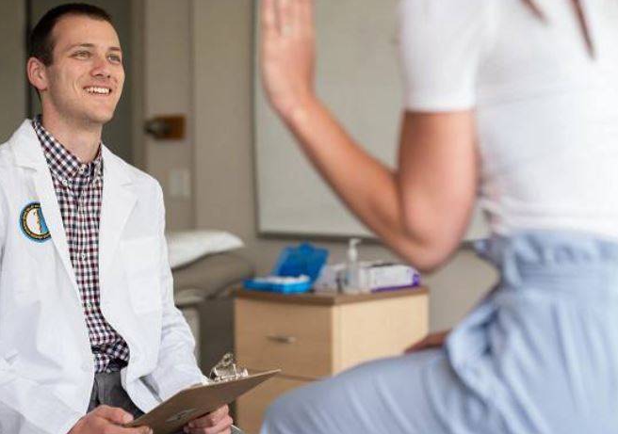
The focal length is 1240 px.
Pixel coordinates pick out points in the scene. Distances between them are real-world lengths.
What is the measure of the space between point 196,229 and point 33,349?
3.38m

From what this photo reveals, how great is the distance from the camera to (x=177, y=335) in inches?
102

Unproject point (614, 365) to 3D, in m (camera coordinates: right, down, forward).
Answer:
(0.27, 0.13, 1.11)

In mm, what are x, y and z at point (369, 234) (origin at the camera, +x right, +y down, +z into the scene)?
(238, 70, 4865)

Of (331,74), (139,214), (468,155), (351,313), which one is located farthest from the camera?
(331,74)

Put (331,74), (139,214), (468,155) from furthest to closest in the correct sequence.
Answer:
1. (331,74)
2. (139,214)
3. (468,155)

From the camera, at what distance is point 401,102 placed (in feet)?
15.3

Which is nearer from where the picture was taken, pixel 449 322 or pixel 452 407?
pixel 452 407

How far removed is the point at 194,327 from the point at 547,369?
142 inches

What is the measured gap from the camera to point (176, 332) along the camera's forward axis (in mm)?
2596

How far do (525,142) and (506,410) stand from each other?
245 millimetres

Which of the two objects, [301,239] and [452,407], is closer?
[452,407]

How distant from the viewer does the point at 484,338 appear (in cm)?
119

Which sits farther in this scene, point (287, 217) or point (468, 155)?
point (287, 217)

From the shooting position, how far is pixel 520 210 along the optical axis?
1.17m

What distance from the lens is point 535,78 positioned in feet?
3.74

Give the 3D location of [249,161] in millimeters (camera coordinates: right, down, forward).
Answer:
(-261, -243, 5401)

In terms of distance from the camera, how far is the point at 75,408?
227 cm

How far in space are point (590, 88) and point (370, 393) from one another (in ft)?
1.16

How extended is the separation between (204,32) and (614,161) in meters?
4.56

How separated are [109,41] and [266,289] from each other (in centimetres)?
188

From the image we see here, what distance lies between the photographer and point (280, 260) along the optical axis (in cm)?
459

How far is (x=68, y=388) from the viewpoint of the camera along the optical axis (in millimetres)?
2278
